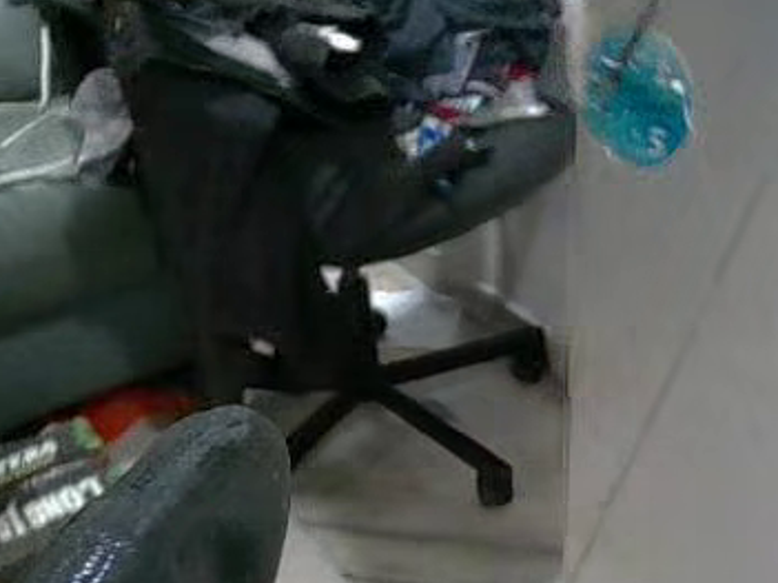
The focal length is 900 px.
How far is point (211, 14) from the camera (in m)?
0.86
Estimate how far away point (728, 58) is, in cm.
35.5
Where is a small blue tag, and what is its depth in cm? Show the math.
Pixel: (639, 96)
Edge pixels: (638, 41), (638, 165)
Size in pixels = 165 - 41 = 124 px
Physical size ≈ 5.3 cm
Depth = focal length × physical size / size in pixels = 900 × 5.3 / 124 = 38.5 cm
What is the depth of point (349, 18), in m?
0.94
